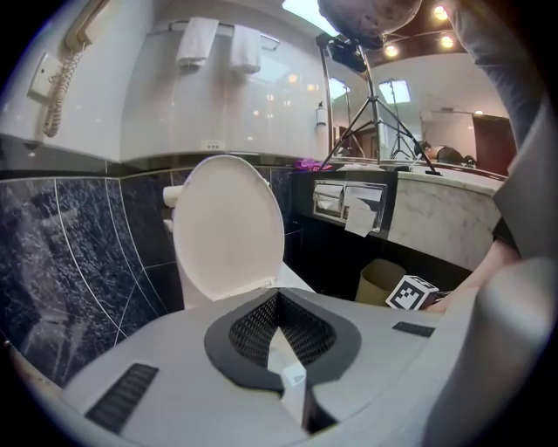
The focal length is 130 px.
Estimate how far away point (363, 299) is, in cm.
56.5
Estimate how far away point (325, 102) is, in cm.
72.1
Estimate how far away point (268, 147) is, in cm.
62.1
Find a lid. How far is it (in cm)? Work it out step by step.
Location: (229, 230)
Endpoints: (173, 238), (281, 214)
Size in the image = √((281 − 173)² + (238 − 214)²) = 111 px
Real size ≈ 34.9 cm
Depth = focal length × real size / size in the image = 130 × 34.9 / 111 = 40.9 cm
